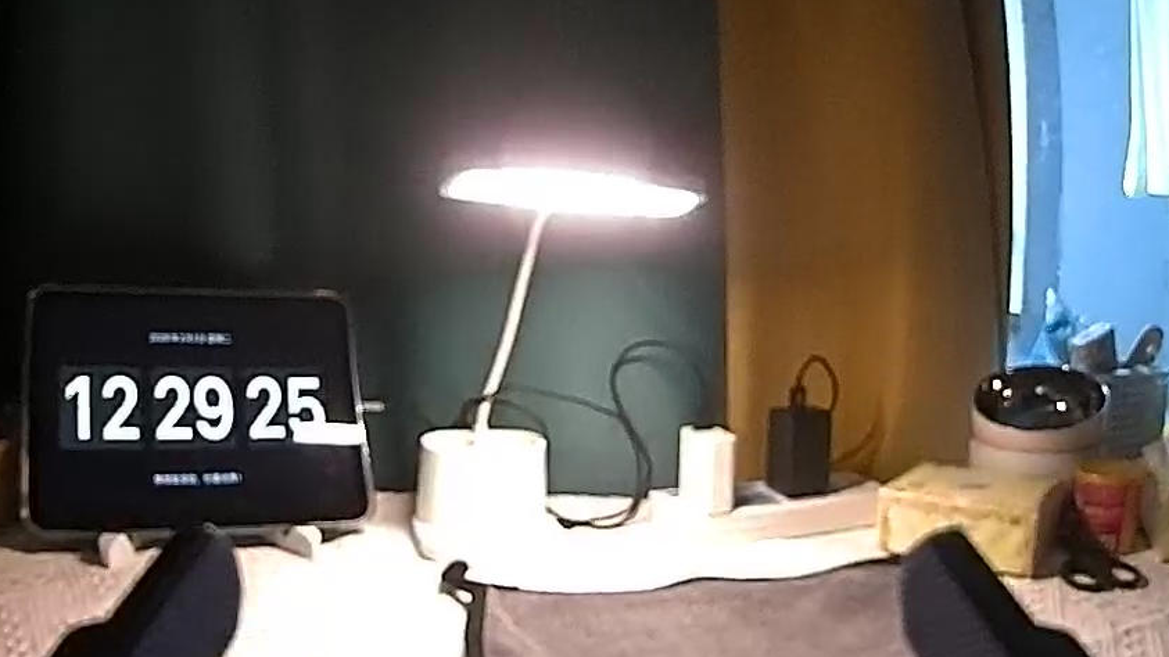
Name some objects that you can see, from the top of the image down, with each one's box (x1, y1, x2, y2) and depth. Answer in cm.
- white desk lamp: [415, 165, 703, 560], 59.2 cm
- tablet with clock display: [24, 287, 372, 532], 53.7 cm
- black power adapter: [764, 355, 839, 498], 62.9 cm
- black bowl: [973, 366, 1108, 431], 63.4 cm
- yellow tissue pack: [878, 463, 1071, 577], 49.9 cm
- white power strip: [650, 478, 879, 542], 60.8 cm

